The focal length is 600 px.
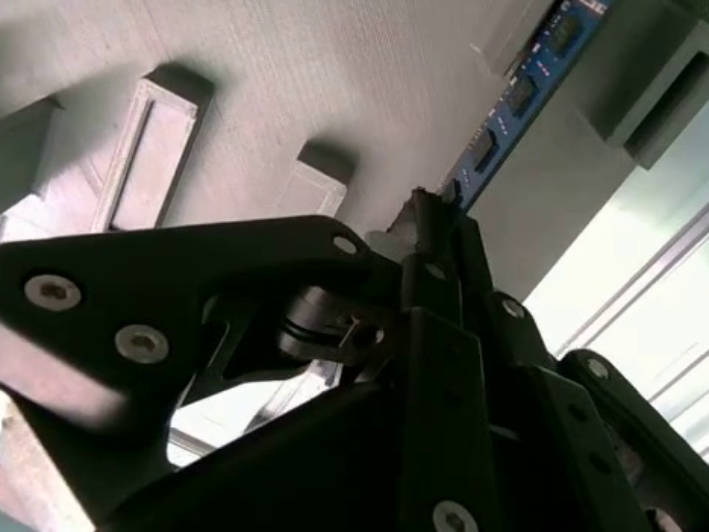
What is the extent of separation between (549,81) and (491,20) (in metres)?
0.031

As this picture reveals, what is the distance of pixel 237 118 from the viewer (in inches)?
7.20

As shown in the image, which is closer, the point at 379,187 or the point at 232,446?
the point at 232,446

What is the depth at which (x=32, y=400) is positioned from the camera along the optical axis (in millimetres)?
75

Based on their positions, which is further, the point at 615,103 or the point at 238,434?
the point at 238,434

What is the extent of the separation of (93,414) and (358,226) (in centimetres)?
13.2

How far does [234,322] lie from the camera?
0.102 metres

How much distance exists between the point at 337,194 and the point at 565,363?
3.40 inches

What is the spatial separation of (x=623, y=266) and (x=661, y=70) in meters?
0.076

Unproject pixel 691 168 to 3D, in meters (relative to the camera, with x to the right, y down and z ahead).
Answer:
(0.105, -0.030, 0.180)

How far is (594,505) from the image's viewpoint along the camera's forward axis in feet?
0.244

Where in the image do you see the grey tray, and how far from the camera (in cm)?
[288, 26], 16.8 cm

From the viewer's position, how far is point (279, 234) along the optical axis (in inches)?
4.44

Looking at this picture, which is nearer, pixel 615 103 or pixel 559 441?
pixel 559 441

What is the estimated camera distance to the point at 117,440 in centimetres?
7.4

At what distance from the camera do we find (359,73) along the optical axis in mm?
172

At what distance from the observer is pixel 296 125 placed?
0.596ft

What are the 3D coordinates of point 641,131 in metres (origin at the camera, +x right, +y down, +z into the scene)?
(0.075, -0.035, 0.152)
